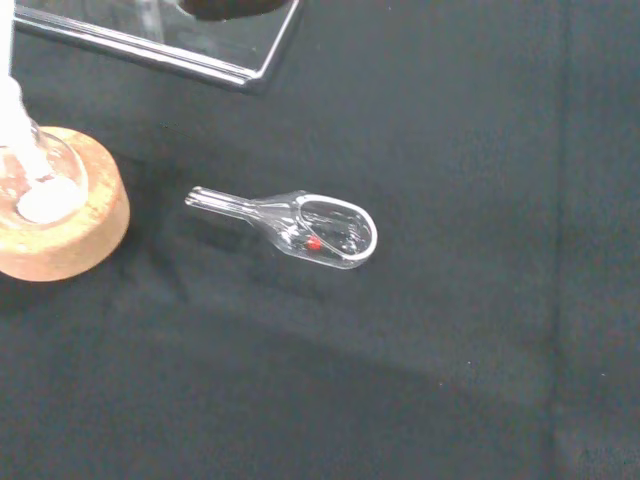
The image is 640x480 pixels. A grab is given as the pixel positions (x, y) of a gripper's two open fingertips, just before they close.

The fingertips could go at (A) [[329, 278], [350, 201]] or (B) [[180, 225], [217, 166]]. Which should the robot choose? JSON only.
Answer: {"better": "A", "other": "off_balance"}

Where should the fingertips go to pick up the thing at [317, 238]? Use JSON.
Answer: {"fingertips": [[266, 273], [318, 184]]}

